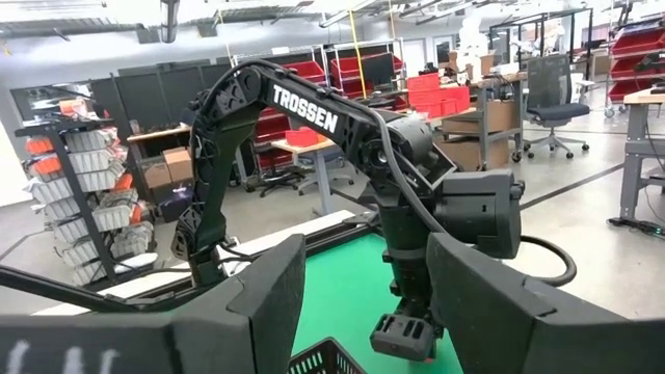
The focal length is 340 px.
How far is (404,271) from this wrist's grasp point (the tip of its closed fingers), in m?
0.254

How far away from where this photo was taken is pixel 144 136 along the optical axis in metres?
3.526

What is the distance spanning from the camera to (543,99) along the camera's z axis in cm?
353.4

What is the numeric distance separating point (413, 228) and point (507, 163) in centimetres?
378.6

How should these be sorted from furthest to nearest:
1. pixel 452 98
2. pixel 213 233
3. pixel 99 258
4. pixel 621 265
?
pixel 452 98 → pixel 99 258 → pixel 621 265 → pixel 213 233

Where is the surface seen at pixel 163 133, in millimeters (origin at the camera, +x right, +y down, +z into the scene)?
(-1848, -605, 3567)

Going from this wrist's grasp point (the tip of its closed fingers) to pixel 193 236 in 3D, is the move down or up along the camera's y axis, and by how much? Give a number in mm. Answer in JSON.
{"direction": "down", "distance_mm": 60}

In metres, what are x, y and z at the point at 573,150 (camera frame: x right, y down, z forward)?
(2.656, -0.447, 3.718)

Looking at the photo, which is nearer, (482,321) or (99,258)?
(482,321)

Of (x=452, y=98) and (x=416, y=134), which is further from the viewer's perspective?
(x=452, y=98)

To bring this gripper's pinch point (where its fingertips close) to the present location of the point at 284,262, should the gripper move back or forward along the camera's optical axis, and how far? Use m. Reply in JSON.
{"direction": "back", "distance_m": 0.028}

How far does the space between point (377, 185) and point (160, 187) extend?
12.151 ft

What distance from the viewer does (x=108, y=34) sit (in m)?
4.414

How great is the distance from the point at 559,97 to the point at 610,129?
58.66 inches

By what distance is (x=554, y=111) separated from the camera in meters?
3.353

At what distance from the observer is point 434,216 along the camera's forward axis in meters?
0.310

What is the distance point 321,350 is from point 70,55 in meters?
5.563

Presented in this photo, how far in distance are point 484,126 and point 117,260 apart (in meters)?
3.438

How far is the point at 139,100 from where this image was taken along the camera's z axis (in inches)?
139.91

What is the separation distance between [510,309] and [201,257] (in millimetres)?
616

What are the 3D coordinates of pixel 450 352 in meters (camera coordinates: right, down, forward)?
(0.141, 0.201, 0.411)

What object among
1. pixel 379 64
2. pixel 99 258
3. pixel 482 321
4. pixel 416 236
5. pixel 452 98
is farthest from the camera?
pixel 379 64

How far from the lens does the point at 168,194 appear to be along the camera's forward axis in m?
3.542

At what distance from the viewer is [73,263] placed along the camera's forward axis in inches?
88.06

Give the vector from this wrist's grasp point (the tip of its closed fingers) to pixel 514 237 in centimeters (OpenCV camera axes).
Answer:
(14.4, 2.2, 17.9)

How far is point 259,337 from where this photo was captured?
0.200ft

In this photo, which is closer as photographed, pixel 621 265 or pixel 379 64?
pixel 621 265
